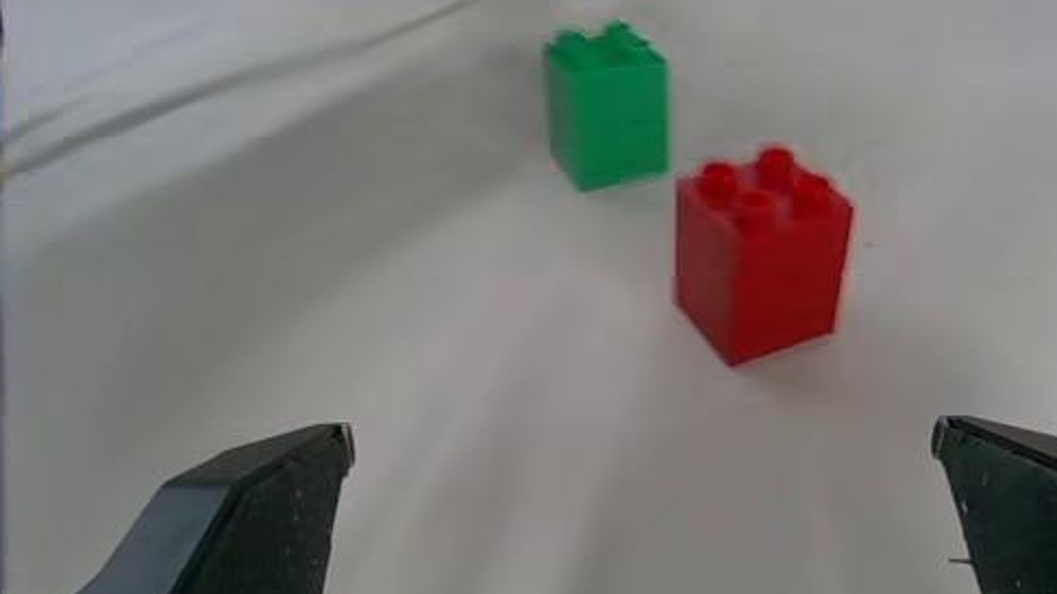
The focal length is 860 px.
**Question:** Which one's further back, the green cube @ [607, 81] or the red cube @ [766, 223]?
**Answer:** the green cube

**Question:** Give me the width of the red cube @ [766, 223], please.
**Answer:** 4.0 centimetres

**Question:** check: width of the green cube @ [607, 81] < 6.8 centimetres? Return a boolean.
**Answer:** true

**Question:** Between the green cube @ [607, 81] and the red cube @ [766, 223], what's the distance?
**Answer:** 9.2 centimetres

